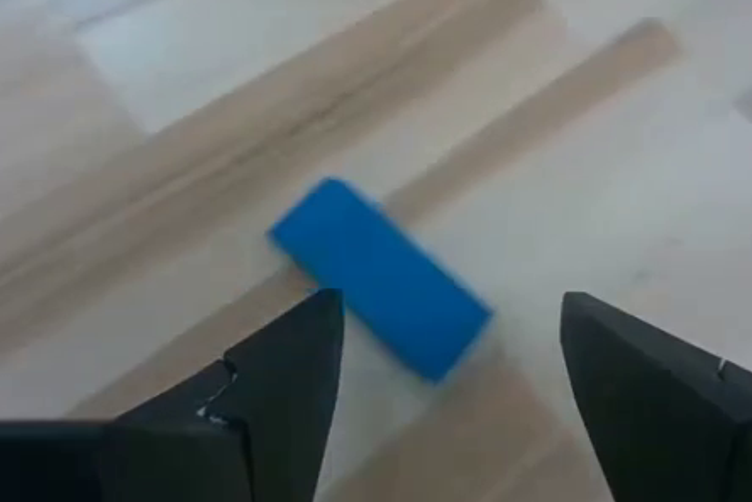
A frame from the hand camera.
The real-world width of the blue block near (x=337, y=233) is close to 2.0cm.
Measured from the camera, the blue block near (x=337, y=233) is 12.6cm away.
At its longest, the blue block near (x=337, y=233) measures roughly 5.0cm.
